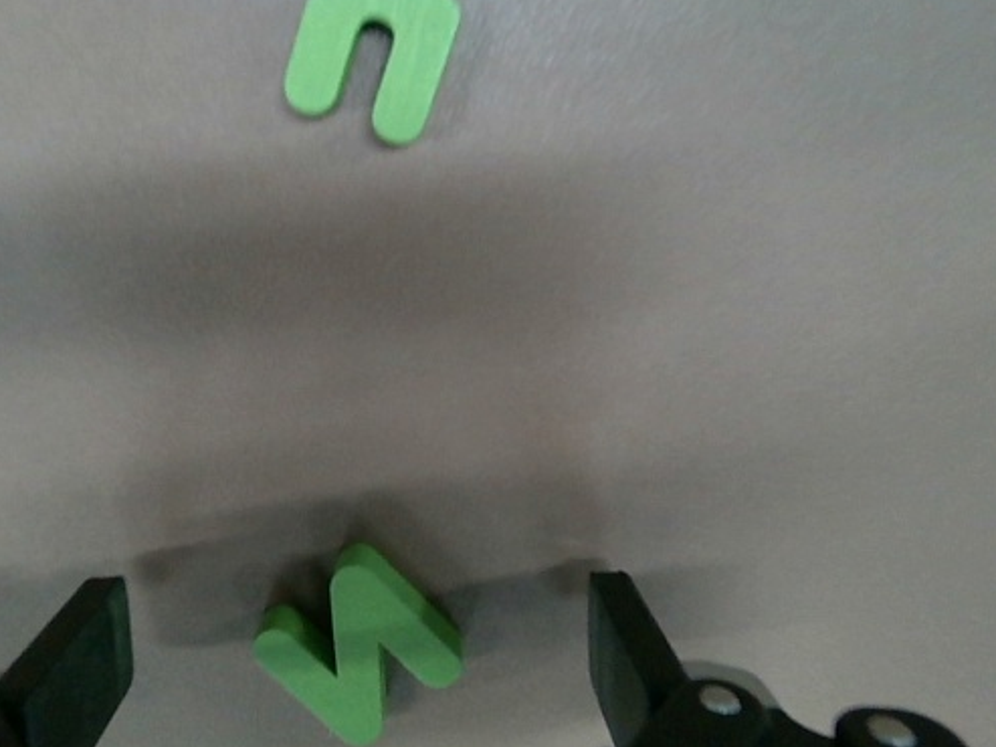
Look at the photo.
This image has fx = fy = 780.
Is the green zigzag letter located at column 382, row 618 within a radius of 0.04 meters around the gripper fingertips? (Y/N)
Y
